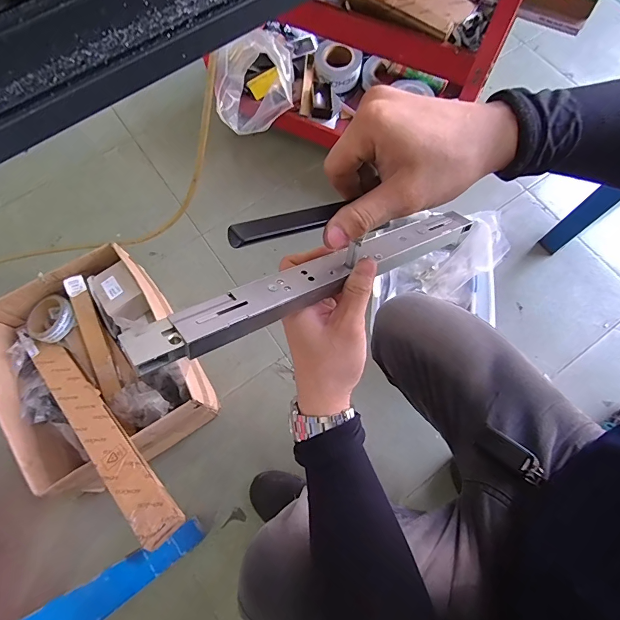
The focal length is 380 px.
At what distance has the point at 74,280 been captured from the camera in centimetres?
80.2

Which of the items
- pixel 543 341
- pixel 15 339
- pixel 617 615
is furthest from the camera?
pixel 543 341

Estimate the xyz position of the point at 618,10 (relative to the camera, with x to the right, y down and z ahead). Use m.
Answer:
(1.066, -1.034, 1.315)

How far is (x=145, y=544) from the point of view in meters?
0.541

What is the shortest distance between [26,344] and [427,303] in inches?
32.02

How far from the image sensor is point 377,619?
0.287 m

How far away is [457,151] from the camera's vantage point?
0.240 meters

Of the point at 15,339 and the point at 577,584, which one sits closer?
the point at 577,584

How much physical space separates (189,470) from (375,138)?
0.828 meters

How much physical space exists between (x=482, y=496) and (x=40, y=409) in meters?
0.821

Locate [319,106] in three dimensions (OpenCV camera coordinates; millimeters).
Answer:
(24, -549, 1025)

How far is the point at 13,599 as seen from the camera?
0.757 meters

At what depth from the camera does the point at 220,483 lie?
0.850 m

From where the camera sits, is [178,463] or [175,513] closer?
[175,513]

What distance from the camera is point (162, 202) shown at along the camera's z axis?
1.068m

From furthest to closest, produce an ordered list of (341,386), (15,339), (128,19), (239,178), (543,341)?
(239,178)
(543,341)
(15,339)
(341,386)
(128,19)

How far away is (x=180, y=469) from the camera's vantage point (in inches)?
33.37

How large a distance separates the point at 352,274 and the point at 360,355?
0.066m

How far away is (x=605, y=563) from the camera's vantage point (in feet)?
1.326

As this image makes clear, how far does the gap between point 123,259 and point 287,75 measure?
1.970 ft

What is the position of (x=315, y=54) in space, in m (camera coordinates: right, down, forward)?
(0.016, -0.720, 1.074)

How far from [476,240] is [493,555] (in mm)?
710

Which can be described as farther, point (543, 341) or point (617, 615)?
point (543, 341)
